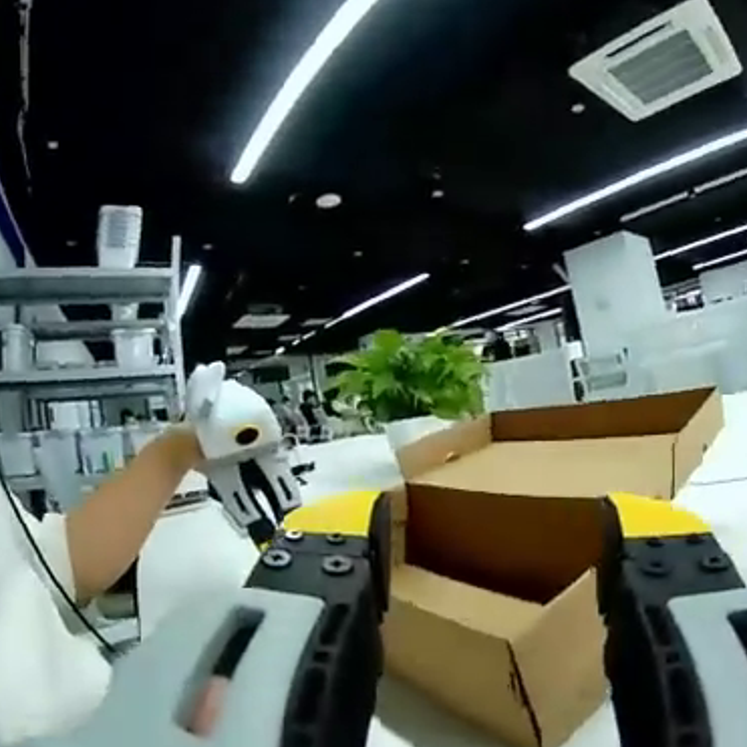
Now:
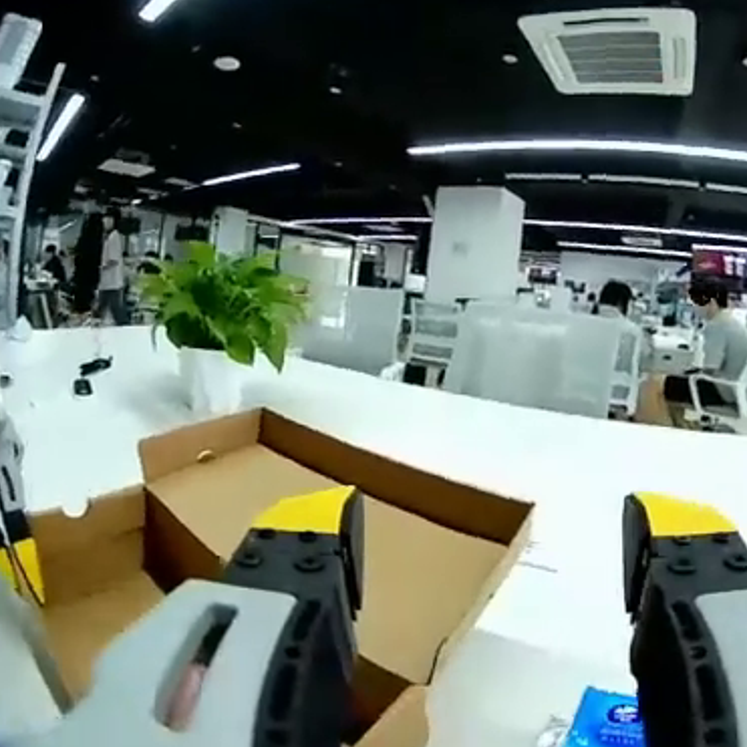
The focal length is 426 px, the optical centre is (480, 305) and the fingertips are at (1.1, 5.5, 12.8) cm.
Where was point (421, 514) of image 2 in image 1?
[635, 434]
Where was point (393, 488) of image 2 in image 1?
[610, 422]
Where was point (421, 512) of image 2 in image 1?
[633, 432]
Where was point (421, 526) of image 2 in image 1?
[636, 436]
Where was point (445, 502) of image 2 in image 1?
[647, 414]
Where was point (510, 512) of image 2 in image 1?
[693, 399]
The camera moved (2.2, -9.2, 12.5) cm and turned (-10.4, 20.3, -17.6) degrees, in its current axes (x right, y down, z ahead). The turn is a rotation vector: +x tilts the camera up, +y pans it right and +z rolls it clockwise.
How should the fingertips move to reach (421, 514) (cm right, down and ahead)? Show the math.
In image 1: (635, 434)
Lens distortion: significant, but it mostly cancels in the depth
Corrected for the turn = (635, 434) rotated by (10.4, -20.3, 17.6) degrees = (446, 364)
Parallax in y = 364 - 514 = -150 px
Pixels from centre = 364 - 305 = 59 px
Depth = (focal length * move down - pixels from centre * move ahead) / parallax = (426 * (-9.2) - 59 * 12.5) / (-150) = (-3919.2 - 737.5) / (-150) = -4656.7 / (-150) = 31.0 cm
Right of the camera ~ -4.7 cm
Down from the camera ~ 16.8 cm
From the fingertips = (right, down, depth) - fingertips = (-4.7, 16.8, 31.0) - (1.1, 5.5, 12.8) = (-5.8, 11.3, 18.2) cm
If I closed now, would that point be between the fingertips? no
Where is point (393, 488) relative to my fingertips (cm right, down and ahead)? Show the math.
In image 1: (610, 422)
Lens distortion: significant, but it mostly cancels in the depth
Corrected for the turn = (610, 422) rotated by (10.4, -20.3, 17.6) degrees = (428, 349)
Parallax in y = 349 - 488 = -139 px
Pixels from centre = 349 - 305 = 44 px
Depth = (focal length * move down - pixels from centre * move ahead) / parallax = (426 * (-9.2) - 44 * 12.5) / (-139) = (-3919.2 - 550) / (-139) = -4469.2 / (-139) = 32.2 cm
Right of the camera ~ -7.2 cm
Down from the camera ~ 15.1 cm
From the fingertips = (right, down, depth) - fingertips = (-7.2, 15.1, 32.2) - (1.1, 5.5, 12.8) = (-8.3, 9.6, 19.4) cm
If I closed now, would that point be between the fingertips? no
